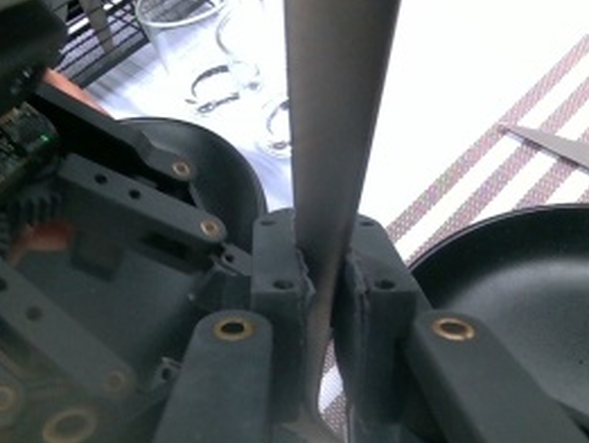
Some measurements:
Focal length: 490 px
Is it the case that the point at <132, 143> lies farther from the camera than the point at <434, 213>? True or false? False
Is it the case that the point at <44, 30> lies farther from the camera than the point at <398, 301>? True or false? True
Is it the case that the point at <407, 1> lies farther from the camera than the point at <179, 276>? True or false? True
Could you check if the point at <373, 211> is closer to the camera than 230 mm? True or false? False
